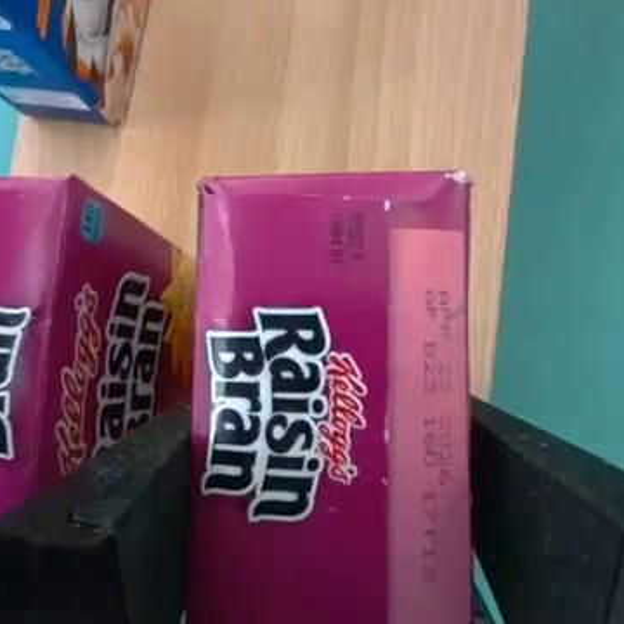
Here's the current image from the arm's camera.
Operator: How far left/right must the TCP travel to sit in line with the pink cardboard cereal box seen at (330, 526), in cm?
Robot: left: 0.3
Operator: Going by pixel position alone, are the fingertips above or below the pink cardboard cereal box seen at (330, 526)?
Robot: above
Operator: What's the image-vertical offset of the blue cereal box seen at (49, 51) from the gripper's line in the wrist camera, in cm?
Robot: up: 7.4
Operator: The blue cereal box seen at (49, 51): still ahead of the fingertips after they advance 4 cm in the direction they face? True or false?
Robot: true
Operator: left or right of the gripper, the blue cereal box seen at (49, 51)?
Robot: left
